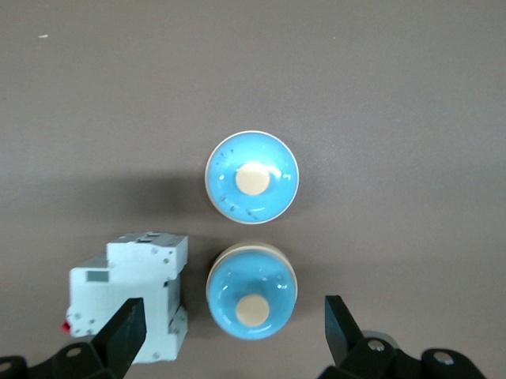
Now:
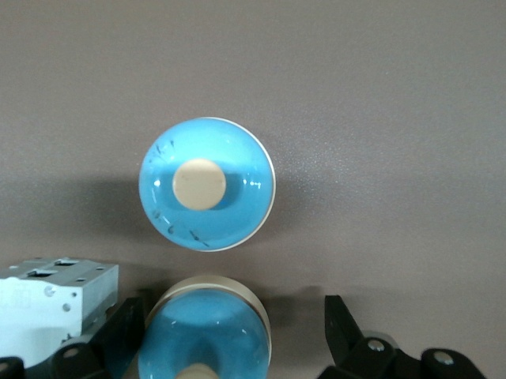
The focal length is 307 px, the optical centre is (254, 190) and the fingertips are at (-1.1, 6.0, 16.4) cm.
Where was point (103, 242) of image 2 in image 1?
[174, 219]
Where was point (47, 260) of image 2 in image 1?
[139, 233]
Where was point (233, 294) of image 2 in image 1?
[271, 253]
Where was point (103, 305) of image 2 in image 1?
[182, 262]
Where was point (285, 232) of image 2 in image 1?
[305, 209]
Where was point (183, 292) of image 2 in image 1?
[236, 252]
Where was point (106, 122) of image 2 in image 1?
[175, 135]
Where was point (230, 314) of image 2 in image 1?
[271, 265]
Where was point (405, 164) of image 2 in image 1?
[390, 159]
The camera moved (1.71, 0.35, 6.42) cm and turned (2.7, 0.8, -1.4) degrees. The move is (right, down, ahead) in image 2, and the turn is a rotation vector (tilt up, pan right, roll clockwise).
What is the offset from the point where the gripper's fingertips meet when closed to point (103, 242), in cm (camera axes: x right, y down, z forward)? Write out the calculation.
Match in image 1: (174, 219)
Lens distortion: small
With the camera's turn undone = (174, 219) rotated by (-2.7, -0.8, 1.4) degrees = (168, 232)
Parallax in x = 168 - 103 = 65 px
Pixels from centre = 168 - 254 = -86 px
Depth = (focal length * move right - pixels from centre * move ahead) / parallax = (307 * 1.71 - (-86) * 6.42) / 65 = (524.97 - (-552.12)) / 65 = 1077.09 / 65 = 16.6 cm
Right of the camera = (x - centre x) * depth / focal length = (103 - 254) * 16.6 / 307 = -8.2 cm
Down from the camera = (y - centre y) * depth / focal length = (242 - 190) * 16.6 / 307 = 2.8 cm
From the fingertips = (right, down, depth) - fingertips = (-8.2, 2.8, 16.6) - (-1.1, 6.0, 16.4) = (-7.1, -3.2, 0.2) cm
Is that point where the fingertips would close? no
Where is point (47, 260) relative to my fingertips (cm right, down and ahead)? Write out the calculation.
Match in image 1: (139, 233)
Lens distortion: small
With the camera's turn undone = (139, 233) rotated by (-2.7, -0.8, 1.4) degrees = (132, 245)
Parallax in x = 132 - 47 = 85 px
Pixels from centre = 132 - 254 = -122 px
Depth = (focal length * move right - pixels from centre * move ahead) / parallax = (307 * 1.71 - (-122) * 6.42) / 85 = (524.97 - (-783.24)) / 85 = 1308.21 / 85 = 15.4 cm
Right of the camera = (x - centre x) * depth / focal length = (47 - 254) * 15.4 / 307 = -10.4 cm
Down from the camera = (y - centre y) * depth / focal length = (260 - 190) * 15.4 / 307 = 3.5 cm
From the fingertips = (right, down, depth) - fingertips = (-10.4, 3.5, 15.4) - (-1.1, 6.0, 16.4) = (-9.3, -2.5, -1.0) cm
Is that point where the fingertips would close? no
